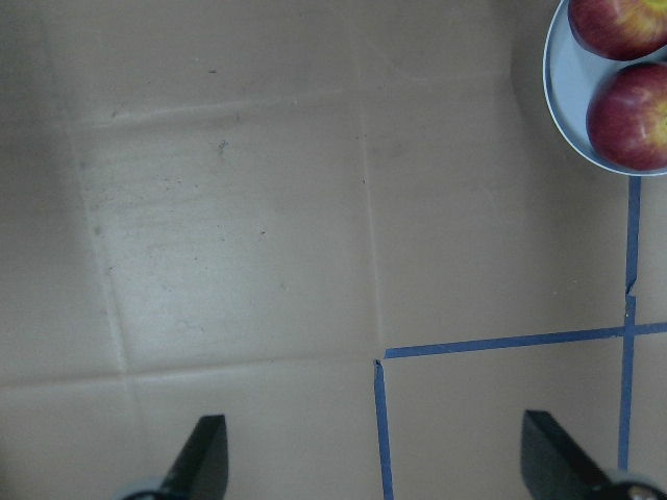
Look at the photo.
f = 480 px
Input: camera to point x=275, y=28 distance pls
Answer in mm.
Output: 394mm
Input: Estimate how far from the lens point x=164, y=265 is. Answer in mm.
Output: 442mm
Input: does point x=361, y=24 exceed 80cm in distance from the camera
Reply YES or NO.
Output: NO
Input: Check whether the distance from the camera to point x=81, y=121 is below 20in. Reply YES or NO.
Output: YES
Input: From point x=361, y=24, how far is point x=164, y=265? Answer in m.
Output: 0.270m
